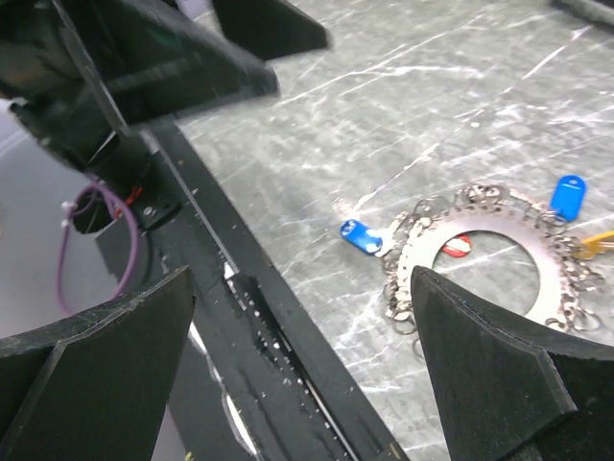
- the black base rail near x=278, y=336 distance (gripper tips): 22 cm
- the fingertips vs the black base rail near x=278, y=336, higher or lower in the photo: higher
